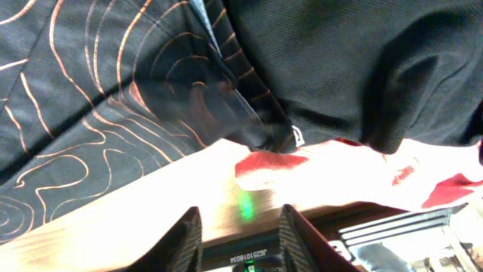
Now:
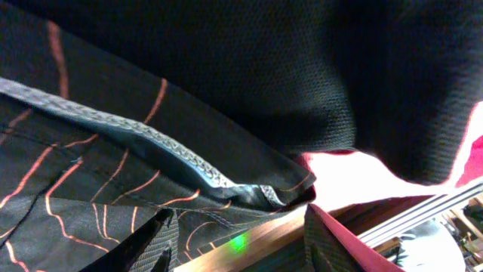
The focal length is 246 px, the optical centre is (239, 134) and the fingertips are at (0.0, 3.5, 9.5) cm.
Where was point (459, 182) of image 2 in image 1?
[425, 204]
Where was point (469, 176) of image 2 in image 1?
[432, 202]
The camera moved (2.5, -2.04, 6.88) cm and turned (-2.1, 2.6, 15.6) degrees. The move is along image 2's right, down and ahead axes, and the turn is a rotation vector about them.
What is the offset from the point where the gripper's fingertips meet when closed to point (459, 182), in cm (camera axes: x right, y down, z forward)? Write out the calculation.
Same point in image 1: (425, 204)
Lens distortion: small
With the camera's turn undone = (425, 204) rotated by (2.1, -2.6, -15.6) degrees = (417, 143)
Parallax in x = 417 − 459 = -42 px
Pixels from centre = 417 − 239 = 178 px
Depth = (focal length × move right − pixels from centre × move ahead) / parallax = (246 × 2.5 − 178 × 6.88) / (-42) = (615 − 1224.64) / (-42) = -609.64 / (-42) = 14.5 cm
Right of the camera ≈ 13.2 cm
Down from the camera ≈ 2.8 cm
Offset = (right, down, depth) − fingertips = (13.2, 2.8, 14.5) − (0.0, 3.5, 9.5) = (13.2, -0.7, 5.0) cm
Would closing now pinch that exact spot? no
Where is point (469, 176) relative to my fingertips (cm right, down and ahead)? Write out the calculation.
Same point in image 1: (432, 202)
Lens distortion: small
With the camera's turn undone = (432, 202) rotated by (2.1, -2.6, -15.6) degrees = (423, 140)
Parallax in x = 423 − 469 = -46 px
Pixels from centre = 423 − 239 = 184 px
Depth = (focal length × move right − pixels from centre × move ahead) / parallax = (246 × 2.5 − 184 × 6.88) / (-46) = (615 − 1265.92) / (-46) = -650.92 / (-46) = 14.2 cm
Right of the camera = (x − centre x) × depth / focal length = (469 − 239) × 14.2 / 246 = 13.3 cm
Down from the camera = (y − centre y) × depth / focal length = (176 − 134) × 14.2 / 246 = 2.4 cm
Offset = (right, down, depth) − fingertips = (13.3, 2.4, 14.2) − (0.0, 3.5, 9.5) = (13.3, -1.1, 4.7) cm
Would closing now pinch that exact spot? no
